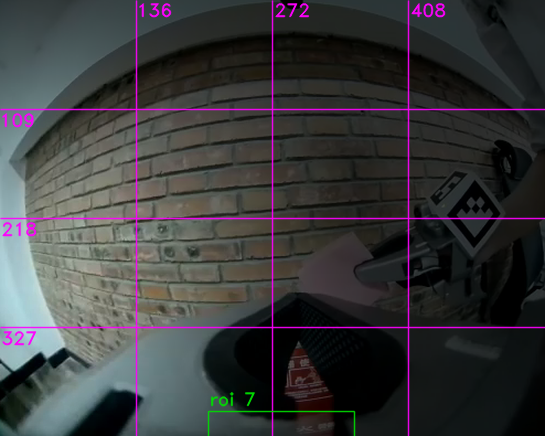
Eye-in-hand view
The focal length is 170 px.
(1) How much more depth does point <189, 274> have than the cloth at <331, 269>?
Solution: approximately 20.7 centimetres
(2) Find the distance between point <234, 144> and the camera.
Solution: approximately 39.5 centimetres
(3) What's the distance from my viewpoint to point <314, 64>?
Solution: approximately 35.7 centimetres
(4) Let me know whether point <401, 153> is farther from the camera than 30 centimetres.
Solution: yep
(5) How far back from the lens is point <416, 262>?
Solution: approximately 15.2 centimetres
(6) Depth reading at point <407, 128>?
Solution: approximately 35.5 centimetres
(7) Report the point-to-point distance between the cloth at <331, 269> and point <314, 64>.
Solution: approximately 52.8 centimetres
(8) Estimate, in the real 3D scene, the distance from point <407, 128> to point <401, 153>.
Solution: approximately 9.2 centimetres
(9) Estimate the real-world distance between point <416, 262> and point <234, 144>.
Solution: approximately 43.3 centimetres
